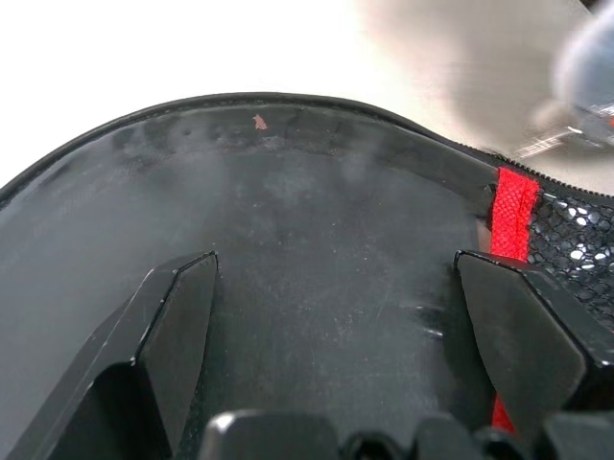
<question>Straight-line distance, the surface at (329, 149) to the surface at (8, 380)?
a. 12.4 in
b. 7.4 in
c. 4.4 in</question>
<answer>c.</answer>
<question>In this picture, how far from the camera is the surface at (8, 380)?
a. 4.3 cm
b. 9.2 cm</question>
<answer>b.</answer>
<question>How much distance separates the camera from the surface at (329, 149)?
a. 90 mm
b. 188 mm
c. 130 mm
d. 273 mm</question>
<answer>c.</answer>
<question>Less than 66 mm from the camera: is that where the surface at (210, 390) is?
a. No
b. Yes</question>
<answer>a.</answer>
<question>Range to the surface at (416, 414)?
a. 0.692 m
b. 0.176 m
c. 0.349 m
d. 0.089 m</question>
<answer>d.</answer>
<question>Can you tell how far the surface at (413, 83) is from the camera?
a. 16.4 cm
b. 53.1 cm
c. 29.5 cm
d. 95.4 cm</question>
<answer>a.</answer>
